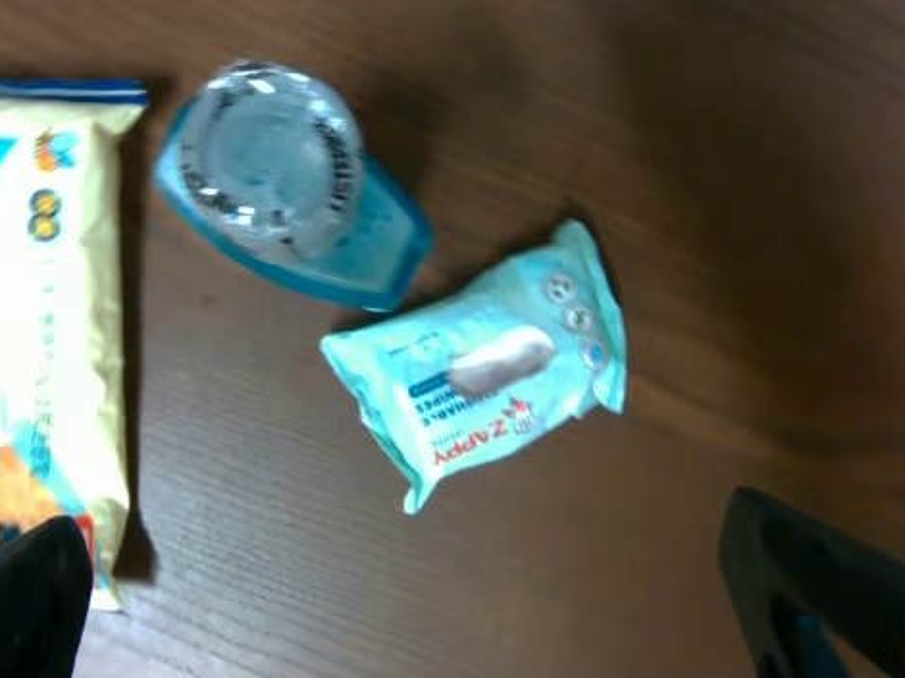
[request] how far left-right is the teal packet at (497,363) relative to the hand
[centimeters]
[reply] Right by 4.4 cm.
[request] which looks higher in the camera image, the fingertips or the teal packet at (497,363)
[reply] The teal packet at (497,363).
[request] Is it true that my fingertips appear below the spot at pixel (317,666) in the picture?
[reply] No.
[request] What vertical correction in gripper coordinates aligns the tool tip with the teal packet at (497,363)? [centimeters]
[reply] Down by 4.7 cm.
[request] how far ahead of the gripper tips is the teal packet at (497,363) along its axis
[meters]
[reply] 0.153 m.
